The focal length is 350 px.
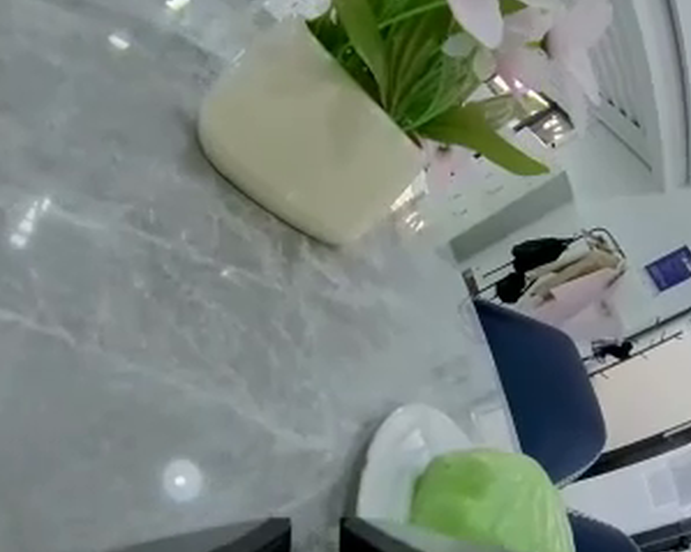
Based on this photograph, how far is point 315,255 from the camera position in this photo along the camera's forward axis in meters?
0.175

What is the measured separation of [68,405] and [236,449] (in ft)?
0.149

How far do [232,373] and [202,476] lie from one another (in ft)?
0.110

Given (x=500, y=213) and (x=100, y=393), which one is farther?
(x=500, y=213)

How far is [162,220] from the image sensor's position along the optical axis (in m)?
0.111

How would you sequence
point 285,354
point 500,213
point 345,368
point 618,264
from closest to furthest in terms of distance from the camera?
point 285,354
point 345,368
point 618,264
point 500,213

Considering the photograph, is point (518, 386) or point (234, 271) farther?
point (518, 386)

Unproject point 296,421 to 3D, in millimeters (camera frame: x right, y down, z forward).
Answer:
(-17, 50, 113)

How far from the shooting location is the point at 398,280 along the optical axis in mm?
234

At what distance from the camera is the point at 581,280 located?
2.572 metres

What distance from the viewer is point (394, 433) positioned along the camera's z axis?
0.438 ft

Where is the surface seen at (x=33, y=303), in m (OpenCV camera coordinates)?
(-0.073, 0.003, 0.065)

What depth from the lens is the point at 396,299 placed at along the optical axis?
21.6 cm

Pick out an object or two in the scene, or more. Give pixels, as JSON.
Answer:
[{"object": "cabbage", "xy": [491, 504]}]

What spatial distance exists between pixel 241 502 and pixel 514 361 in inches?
26.40

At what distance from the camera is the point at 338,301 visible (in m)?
0.166

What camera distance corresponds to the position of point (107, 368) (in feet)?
0.232

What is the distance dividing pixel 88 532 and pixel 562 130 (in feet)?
16.794
